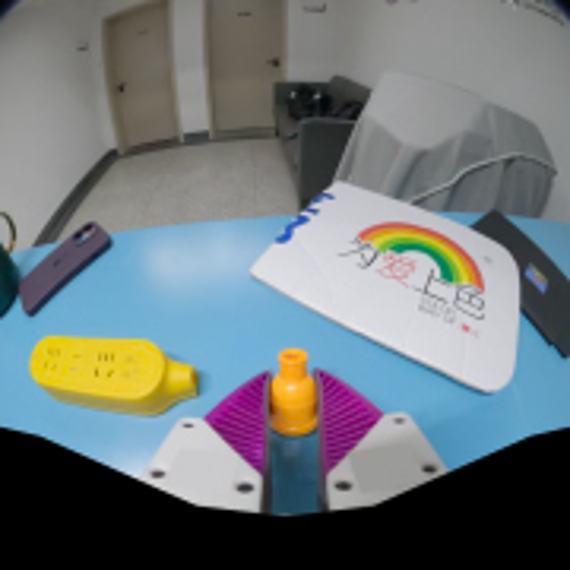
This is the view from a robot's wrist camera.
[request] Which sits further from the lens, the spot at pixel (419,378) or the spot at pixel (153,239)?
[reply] the spot at pixel (153,239)
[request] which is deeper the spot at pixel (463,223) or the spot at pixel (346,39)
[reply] the spot at pixel (346,39)
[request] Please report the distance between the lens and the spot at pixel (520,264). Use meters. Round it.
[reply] 0.29 m
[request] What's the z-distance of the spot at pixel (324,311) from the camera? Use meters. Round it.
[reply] 0.25 m
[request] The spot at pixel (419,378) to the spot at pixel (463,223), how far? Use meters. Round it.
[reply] 0.28 m
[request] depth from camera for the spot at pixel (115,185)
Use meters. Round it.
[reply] 2.30 m
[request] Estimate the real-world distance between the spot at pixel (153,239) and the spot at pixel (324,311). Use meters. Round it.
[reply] 0.23 m
